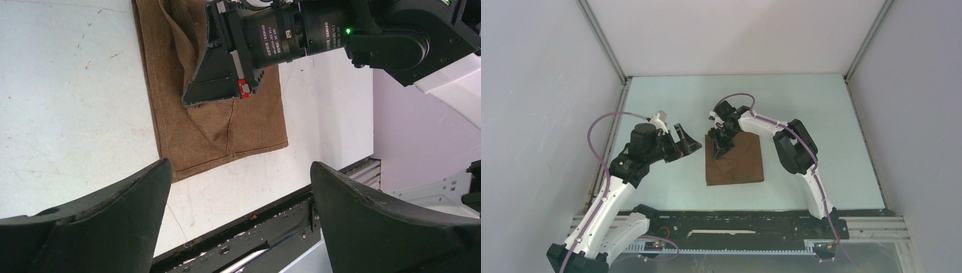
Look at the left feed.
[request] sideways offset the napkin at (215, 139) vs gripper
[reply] left: 38 mm
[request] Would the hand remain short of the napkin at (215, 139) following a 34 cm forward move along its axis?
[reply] no
